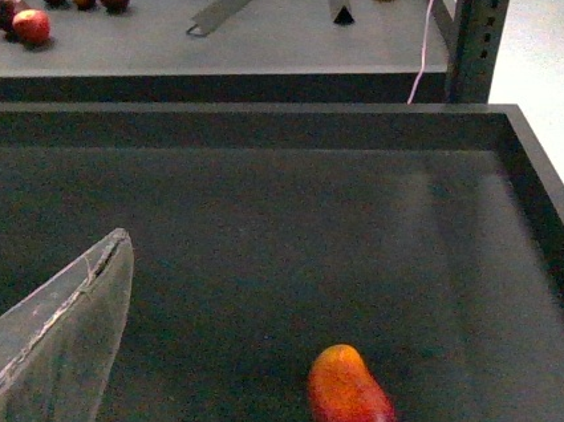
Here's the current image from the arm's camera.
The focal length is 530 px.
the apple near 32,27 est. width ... 78 millimetres
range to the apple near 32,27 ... 1161 millimetres
